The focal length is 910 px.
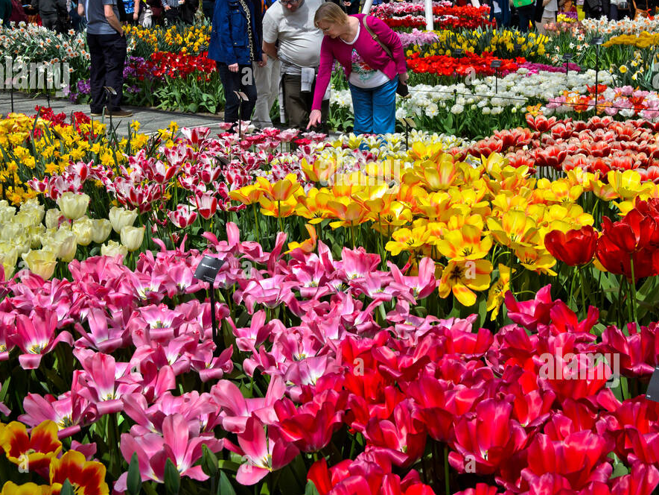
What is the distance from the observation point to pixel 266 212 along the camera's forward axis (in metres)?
2.48

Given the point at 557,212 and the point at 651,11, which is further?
the point at 651,11

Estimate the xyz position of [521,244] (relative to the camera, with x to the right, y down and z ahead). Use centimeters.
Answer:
(42, -1, 197)

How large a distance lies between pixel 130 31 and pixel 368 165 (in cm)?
1025

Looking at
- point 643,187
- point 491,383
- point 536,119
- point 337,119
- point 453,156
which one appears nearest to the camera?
point 491,383

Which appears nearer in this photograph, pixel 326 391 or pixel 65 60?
pixel 326 391

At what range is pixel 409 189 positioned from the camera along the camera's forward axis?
7.73 feet

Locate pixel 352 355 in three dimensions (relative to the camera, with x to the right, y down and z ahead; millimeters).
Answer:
(37, 174, 1463)

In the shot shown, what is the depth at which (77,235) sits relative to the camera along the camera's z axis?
88.9 inches

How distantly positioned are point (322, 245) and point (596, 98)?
386 centimetres

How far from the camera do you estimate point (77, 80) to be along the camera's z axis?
10.8 metres

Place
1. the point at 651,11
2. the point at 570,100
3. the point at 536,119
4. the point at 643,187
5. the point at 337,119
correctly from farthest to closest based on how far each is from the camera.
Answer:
the point at 651,11 > the point at 337,119 > the point at 570,100 > the point at 536,119 > the point at 643,187

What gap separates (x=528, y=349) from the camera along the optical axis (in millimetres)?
1407

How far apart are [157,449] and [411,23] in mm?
12599

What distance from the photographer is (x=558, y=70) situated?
8.38 metres

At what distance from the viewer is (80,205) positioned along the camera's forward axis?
100 inches

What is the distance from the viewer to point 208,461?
137 centimetres

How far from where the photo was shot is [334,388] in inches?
52.8

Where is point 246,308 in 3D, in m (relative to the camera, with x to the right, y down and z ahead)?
(-0.19, 0.13, 2.03)

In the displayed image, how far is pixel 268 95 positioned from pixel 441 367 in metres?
6.95

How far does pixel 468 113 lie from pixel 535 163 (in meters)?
3.48

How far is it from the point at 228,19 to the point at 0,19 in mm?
8729

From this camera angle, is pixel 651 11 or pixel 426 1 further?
pixel 651 11
